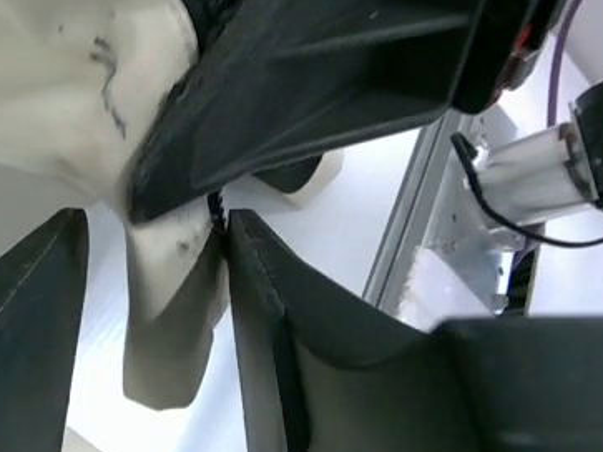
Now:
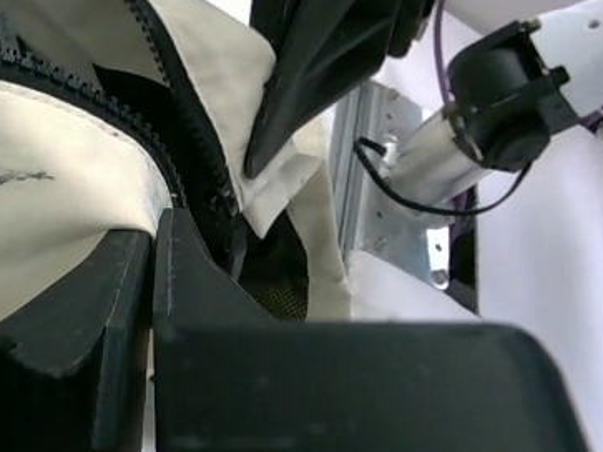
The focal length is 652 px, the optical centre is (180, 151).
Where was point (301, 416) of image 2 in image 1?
on the gripper
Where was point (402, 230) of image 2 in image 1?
[472, 241]
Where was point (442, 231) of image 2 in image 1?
[507, 256]
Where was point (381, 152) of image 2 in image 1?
[472, 153]
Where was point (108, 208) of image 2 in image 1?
moved
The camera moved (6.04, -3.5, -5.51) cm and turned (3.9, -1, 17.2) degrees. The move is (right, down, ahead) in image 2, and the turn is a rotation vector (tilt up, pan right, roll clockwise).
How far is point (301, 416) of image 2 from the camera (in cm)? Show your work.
Match in image 1: it moves with the camera, so can't triangulate
Estimated depth ≈ 3.2 cm
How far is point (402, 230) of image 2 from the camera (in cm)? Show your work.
Match in image 1: (472, 241)
Lens distortion: small
Corrected for the turn = (472, 241) rotated by (-3.9, 1, -17.2) degrees = (508, 193)
Parallax in x = 508 - 402 = 106 px
Pixels from centre = 508 - 180 = 328 px
Depth = (focal length · move right - pixels from centre · move ahead) / parallax = (652 · 6.04 - 328 · (-5.51)) / 106 = (3938.08 - (-1807.28)) / 106 = 5745.36 / 106 = 54.2 cm
